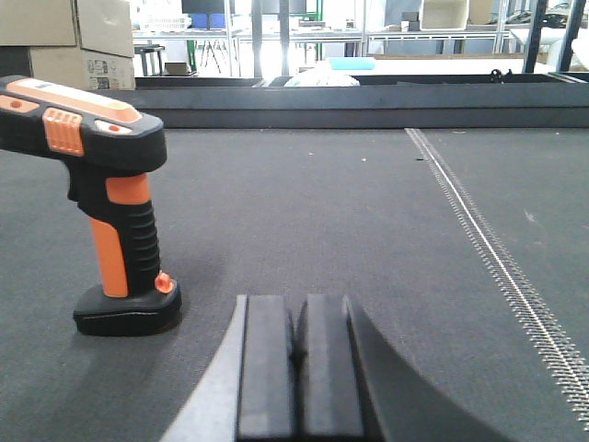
Question: What's the straight distance from the surface at x=482, y=208 over to the surface at x=361, y=216? Roughly is fine.
Answer: Approx. 146 mm.

Question: What distance separates the surface at x=361, y=216 from the camera? Roughly is fine.
Answer: Approx. 528 mm.

Question: Which is the more distant of the surface at x=482, y=208 and the surface at x=99, y=141?
Answer: The surface at x=482, y=208.

Question: Looking at this photo, is the surface at x=36, y=173 farther from the camera than the surface at x=231, y=237?
Answer: Yes.

Question: If you measured straight from the surface at x=342, y=417 to the surface at x=99, y=141 with a ruler, what would you get? Roughly is fine.
Answer: Approx. 232 mm.

Question: From the camera, how far is the surface at x=342, y=417? Roughly is fine.
Answer: Approx. 77 mm.

Question: If I'm looking through this camera, how far away is the surface at x=285, y=295? Roughly is fine.
Answer: Approx. 386 mm.

Question: Calculate the distance from the surface at x=285, y=295 to the surface at x=36, y=173. Roughly is fine.
Answer: Approx. 506 mm.

